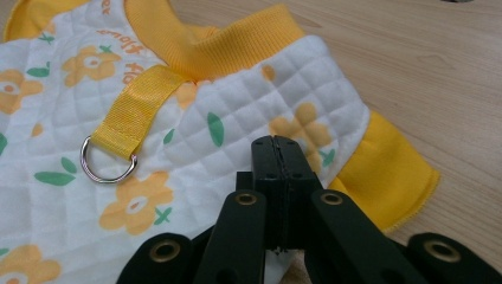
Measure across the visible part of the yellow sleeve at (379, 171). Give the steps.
Actual size ≈ 3.5 cm
Edge pixels: (355, 152), (422, 205)
Size in the image = √((422 − 355)² + (205 − 152)²) = 85 px
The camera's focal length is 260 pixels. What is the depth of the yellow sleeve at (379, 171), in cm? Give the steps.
Depth = focal length × actual size ÷ size in the image = 260 × 3.5 ÷ 85 = 10.7 cm
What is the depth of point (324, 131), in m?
0.101
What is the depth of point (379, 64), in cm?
15.3
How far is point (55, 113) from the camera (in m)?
0.125
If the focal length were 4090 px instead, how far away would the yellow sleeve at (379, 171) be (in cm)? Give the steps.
Depth = focal length × actual size ÷ size in the image = 4090 × 3.5 ÷ 85 = 168.4 cm
